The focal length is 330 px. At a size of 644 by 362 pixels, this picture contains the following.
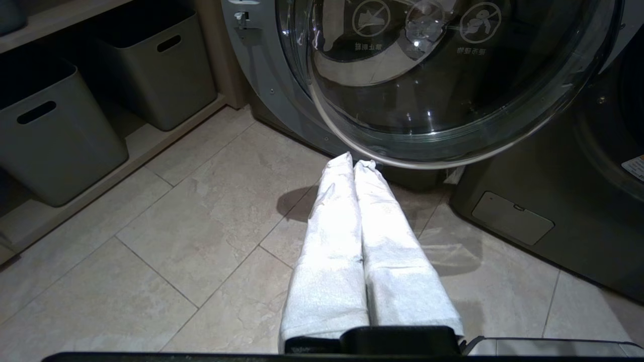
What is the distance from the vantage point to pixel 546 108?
396mm

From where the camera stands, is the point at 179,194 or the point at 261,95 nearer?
the point at 261,95

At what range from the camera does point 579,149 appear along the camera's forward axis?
608 mm

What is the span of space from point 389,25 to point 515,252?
27.33 inches

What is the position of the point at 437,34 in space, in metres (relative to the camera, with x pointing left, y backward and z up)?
(-0.168, -0.472, 0.220)

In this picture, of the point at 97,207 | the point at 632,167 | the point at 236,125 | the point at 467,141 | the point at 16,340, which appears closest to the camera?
the point at 467,141

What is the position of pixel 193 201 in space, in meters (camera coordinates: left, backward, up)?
(0.385, -0.970, -0.048)

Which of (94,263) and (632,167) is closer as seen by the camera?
(632,167)

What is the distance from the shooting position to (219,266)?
32.87 inches

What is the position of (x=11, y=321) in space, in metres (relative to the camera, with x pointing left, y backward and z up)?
(0.728, -0.757, -0.317)

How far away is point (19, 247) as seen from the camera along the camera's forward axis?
85.1 centimetres

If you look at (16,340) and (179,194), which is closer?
(16,340)

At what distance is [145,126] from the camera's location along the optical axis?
111.1 cm

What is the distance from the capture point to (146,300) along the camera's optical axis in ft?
2.55

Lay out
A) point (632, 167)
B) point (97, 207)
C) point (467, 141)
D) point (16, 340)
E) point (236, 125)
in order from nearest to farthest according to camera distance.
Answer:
point (467, 141) → point (632, 167) → point (16, 340) → point (97, 207) → point (236, 125)

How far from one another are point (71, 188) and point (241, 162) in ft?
1.55

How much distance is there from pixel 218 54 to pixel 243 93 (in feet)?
0.54

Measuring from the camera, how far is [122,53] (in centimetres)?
84.4

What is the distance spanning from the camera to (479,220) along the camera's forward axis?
2.863 feet

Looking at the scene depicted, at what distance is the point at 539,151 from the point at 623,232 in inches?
9.31

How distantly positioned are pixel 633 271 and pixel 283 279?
0.78 metres

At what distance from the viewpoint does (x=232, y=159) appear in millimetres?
1081

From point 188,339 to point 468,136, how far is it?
0.71 metres
